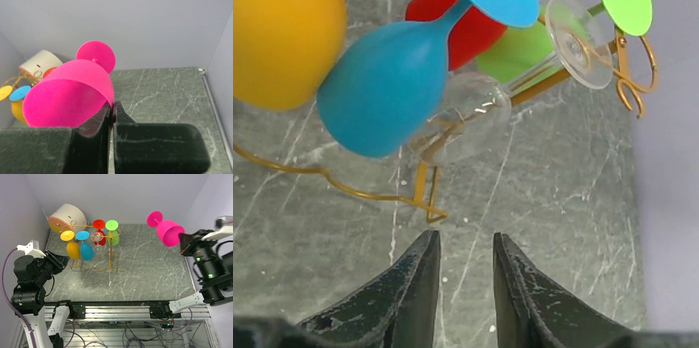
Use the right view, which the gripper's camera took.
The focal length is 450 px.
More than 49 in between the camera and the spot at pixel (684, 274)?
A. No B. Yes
A
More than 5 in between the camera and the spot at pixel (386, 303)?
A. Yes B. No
B
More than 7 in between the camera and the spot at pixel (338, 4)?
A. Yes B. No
A
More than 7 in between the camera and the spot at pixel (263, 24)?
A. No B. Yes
B
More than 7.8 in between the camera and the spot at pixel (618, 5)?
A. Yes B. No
A
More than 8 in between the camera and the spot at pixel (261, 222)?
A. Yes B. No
A
